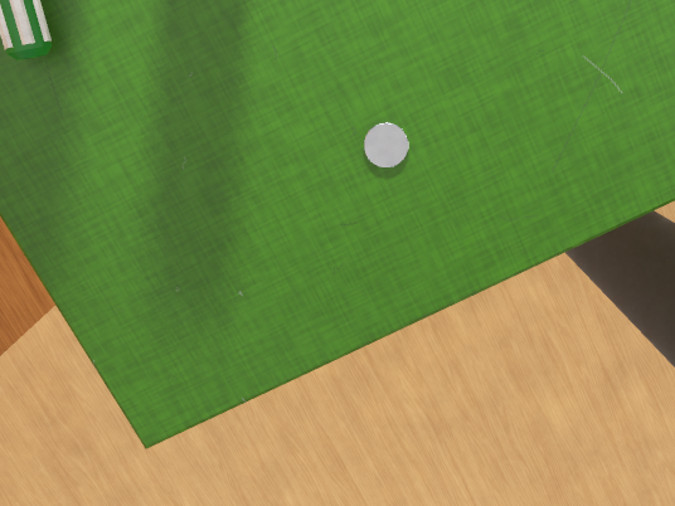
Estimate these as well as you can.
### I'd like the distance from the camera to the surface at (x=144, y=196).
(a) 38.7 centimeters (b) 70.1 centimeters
a

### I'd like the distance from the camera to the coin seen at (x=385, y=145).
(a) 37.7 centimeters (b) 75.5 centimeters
a

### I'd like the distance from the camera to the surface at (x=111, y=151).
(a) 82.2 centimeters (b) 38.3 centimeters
b

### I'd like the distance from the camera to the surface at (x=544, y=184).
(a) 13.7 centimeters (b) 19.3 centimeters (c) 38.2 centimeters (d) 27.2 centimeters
c

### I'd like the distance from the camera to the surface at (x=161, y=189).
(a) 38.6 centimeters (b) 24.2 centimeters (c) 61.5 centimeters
a

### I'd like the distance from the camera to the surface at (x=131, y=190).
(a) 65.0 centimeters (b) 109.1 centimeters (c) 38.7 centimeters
c

